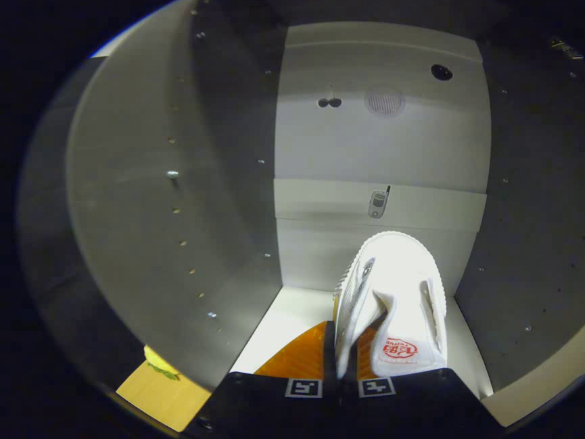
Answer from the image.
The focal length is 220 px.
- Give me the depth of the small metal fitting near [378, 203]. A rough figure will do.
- Maybe 31 centimeters.
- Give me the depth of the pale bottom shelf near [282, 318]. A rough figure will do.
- Maybe 33 centimeters.
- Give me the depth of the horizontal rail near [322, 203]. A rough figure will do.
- Maybe 34 centimeters.
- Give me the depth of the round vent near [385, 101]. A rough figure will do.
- Maybe 26 centimeters.
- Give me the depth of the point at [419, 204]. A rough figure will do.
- Maybe 29 centimeters.
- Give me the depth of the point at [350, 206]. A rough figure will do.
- Maybe 32 centimeters.
